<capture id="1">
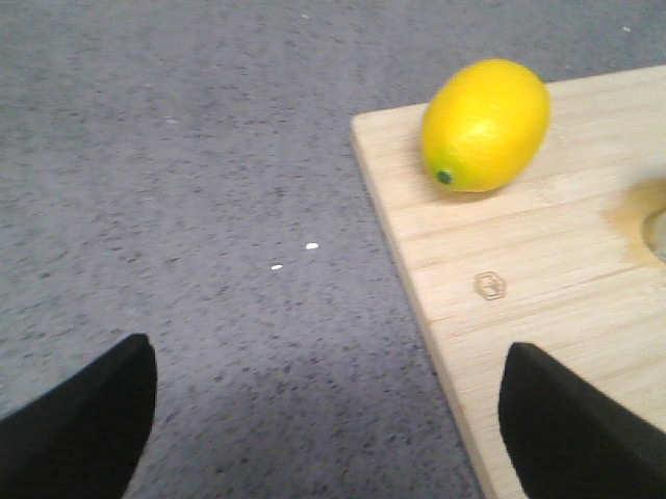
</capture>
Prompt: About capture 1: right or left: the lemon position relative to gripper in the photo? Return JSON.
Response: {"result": "right"}

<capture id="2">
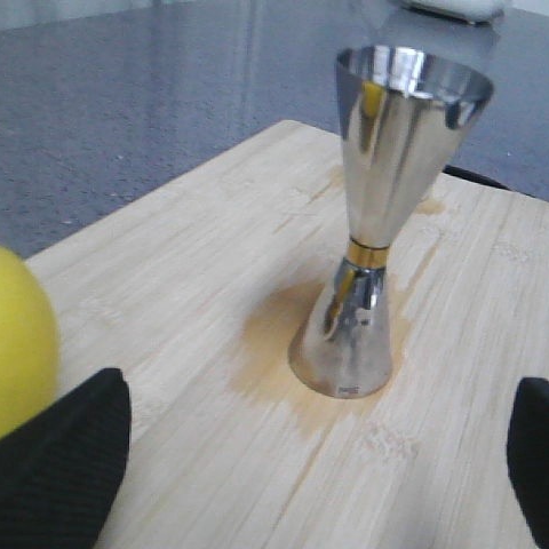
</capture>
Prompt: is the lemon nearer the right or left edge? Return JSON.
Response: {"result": "left"}

